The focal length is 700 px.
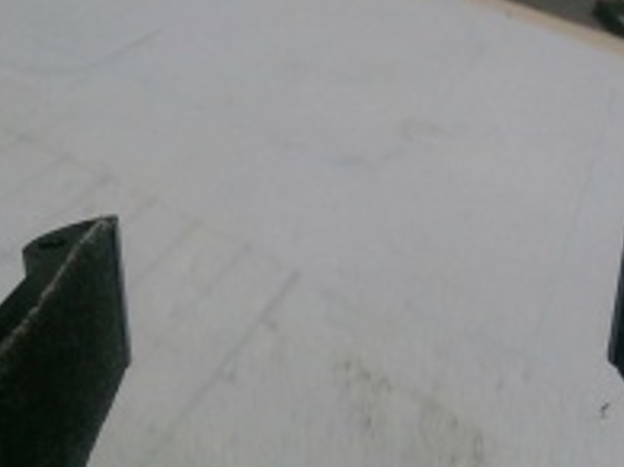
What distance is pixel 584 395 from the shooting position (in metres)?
0.208

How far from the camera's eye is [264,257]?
0.754 feet

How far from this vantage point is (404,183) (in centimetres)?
27.2

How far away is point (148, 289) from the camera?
8.33 inches

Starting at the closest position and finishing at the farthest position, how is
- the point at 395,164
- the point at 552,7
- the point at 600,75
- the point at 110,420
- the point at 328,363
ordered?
the point at 110,420 → the point at 328,363 → the point at 395,164 → the point at 600,75 → the point at 552,7

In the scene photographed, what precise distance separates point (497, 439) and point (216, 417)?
77mm

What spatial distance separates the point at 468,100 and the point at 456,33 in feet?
0.228

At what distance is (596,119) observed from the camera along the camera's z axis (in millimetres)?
334

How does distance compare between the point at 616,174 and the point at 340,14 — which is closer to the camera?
the point at 616,174

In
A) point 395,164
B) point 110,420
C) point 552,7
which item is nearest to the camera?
point 110,420

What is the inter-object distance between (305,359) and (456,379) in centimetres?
4.5

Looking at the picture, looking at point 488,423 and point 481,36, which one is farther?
point 481,36

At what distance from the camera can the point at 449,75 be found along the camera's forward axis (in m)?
0.344

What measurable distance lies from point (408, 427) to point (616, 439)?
0.200ft

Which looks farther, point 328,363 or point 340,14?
point 340,14

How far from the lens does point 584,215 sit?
0.902ft

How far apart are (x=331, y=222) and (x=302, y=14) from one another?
0.542 feet

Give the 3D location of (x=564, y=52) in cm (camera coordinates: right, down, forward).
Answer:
(13.8, -9.9, 38.3)

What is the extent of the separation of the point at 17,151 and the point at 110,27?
10.4 centimetres

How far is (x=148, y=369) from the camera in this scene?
0.191 m

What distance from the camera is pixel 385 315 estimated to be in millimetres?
220

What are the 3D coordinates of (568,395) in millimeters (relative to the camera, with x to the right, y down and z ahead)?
(76, 48, 207)

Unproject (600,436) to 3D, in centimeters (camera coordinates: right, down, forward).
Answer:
(8.2, 5.8, 19.8)
